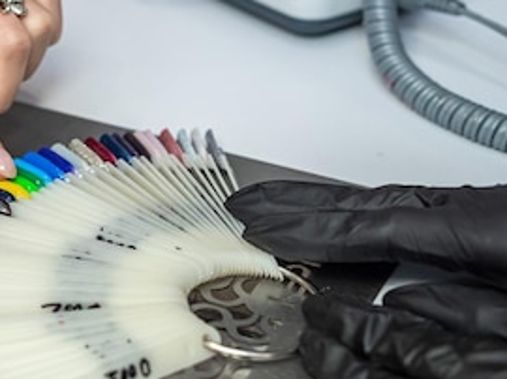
- the metal ring holding samples at (261,351) width estimate: 4.0 cm
